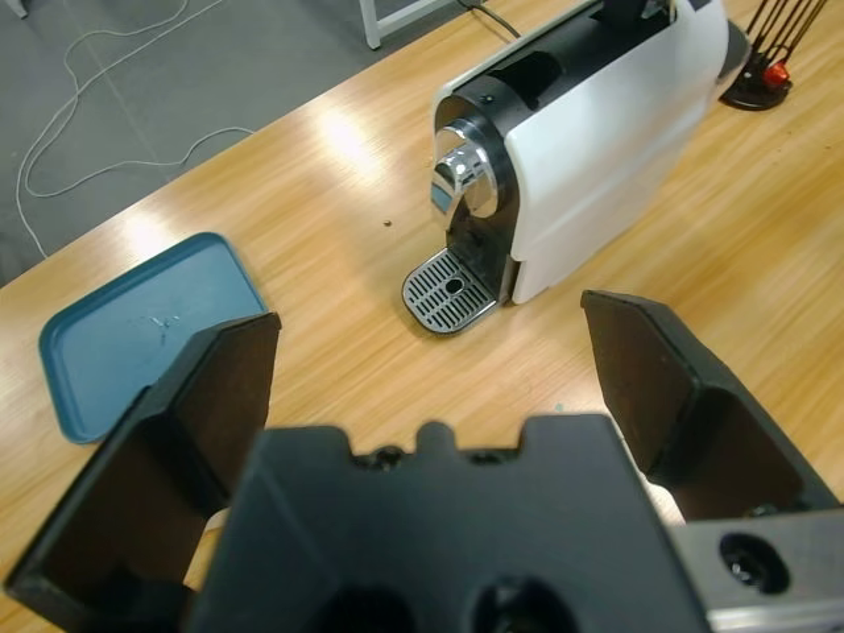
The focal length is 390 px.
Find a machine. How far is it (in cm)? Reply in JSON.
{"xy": [595, 144], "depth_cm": 25.0}
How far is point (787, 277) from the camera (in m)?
0.406
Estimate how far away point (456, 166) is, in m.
0.252
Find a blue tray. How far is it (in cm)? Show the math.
Position in the image: (139, 330)
Edge pixels: (51, 397), (235, 254)
Size in the image = √((235 - 51)² + (397 - 254)²) = 233 px
True size ≈ 24.5 cm
Depth = focal length × true size / size in the image = 390 × 24.5 / 233 = 41.0 cm
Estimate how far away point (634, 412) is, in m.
0.095
